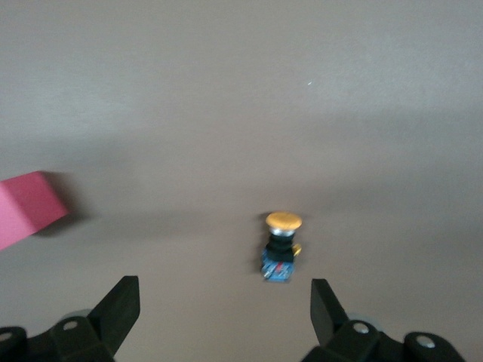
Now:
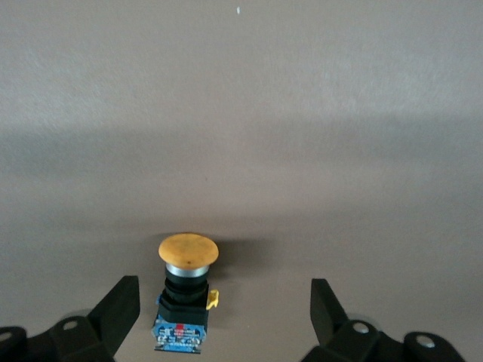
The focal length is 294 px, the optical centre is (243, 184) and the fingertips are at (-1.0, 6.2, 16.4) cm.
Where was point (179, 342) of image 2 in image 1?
[277, 276]
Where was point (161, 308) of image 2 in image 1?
[267, 254]
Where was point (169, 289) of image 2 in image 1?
[272, 243]
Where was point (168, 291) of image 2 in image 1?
[271, 244]
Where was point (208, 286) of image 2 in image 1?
[294, 242]
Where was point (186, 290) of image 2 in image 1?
[282, 244]
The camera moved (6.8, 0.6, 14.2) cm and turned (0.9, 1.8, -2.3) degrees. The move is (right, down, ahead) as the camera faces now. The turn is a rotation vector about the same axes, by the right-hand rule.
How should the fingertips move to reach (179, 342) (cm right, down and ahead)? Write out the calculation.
In image 1: (277, 276)
Lens distortion: small
Without the rotation = (277, 276) rotated by (-0.9, -1.8, 2.3) degrees = (264, 282)
Disparity in x = 264 − 179 = 85 px
Pixels from centre = 264 − 243 = 21 px
Depth = (focal length × move right − pixels from centre × move ahead) / disparity = (294 × 6.8 − 21 × 14.2) / 85 = (1999.2 − 298.2) / 85 = 1701 / 85 = 20.0 cm
Right of the camera ≈ -4.4 cm
Down from the camera ≈ 10.9 cm
From the fingertips = (right, down, depth) − fingertips = (-4.4, 10.9, 20.0) − (-1.0, 6.2, 16.4) = (-3.4, 4.7, 3.6) cm
Between the fingers? no
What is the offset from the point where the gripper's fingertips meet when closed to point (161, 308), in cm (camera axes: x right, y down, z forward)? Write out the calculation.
In image 1: (267, 254)
Lens distortion: small
Without the rotation = (267, 254) rotated by (-0.9, -1.8, 2.3) degrees = (255, 259)
Disparity in x = 255 − 161 = 94 px
Pixels from centre = 255 − 243 = 12 px
Depth = (focal length × move right − pixels from centre × move ahead) / disparity = (294 × 6.8 − 12 × 14.2) / 94 = (1999.2 − 170.4) / 94 = 1828.8 / 94 = 19.5 cm
Right of the camera = (x − centre x) × depth / focal length = (161 − 243) × 19.5 / 294 = -5.4 cm
Down from the camera = (y − centre y) × depth / focal length = (308 − 184) × 19.5 / 294 = 8.2 cm
From the fingertips = (right, down, depth) − fingertips = (-5.4, 8.2, 19.5) − (-1.0, 6.2, 16.4) = (-4.4, 2.0, 3.1) cm
Between the fingers? no
